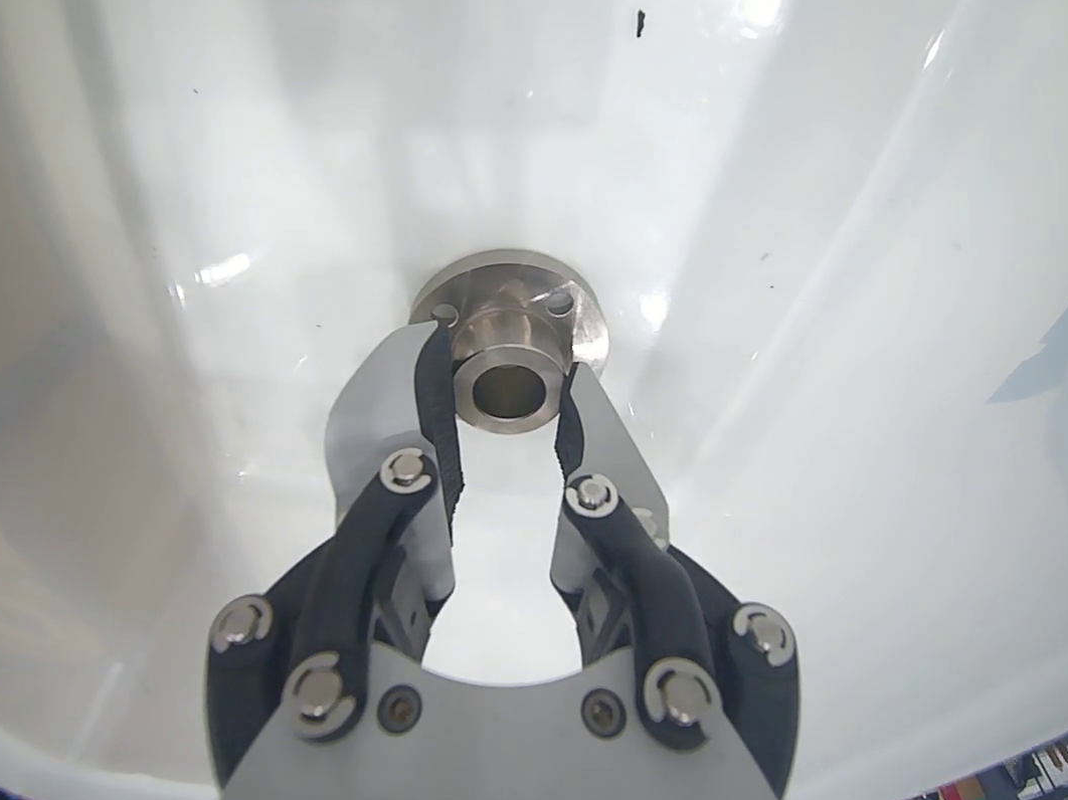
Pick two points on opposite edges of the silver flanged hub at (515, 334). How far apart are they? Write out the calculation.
Real span ≈ 4.0 cm
Edges: (455, 366), (593, 295)
Span in pixels = √((593 − 455)² + (366 − 295)²) = 155 px
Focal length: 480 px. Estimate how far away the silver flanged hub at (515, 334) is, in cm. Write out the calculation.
Depth = focal length × real span ÷ span in pixels = 480 × 4.0 ÷ 155 = 12.4 cm
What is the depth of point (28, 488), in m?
0.099
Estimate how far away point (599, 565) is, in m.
0.082
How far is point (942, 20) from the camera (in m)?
0.090
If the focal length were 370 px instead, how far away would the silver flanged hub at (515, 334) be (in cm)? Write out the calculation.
Depth = focal length × real span ÷ span in pixels = 370 × 4.0 ÷ 155 = 9.5 cm
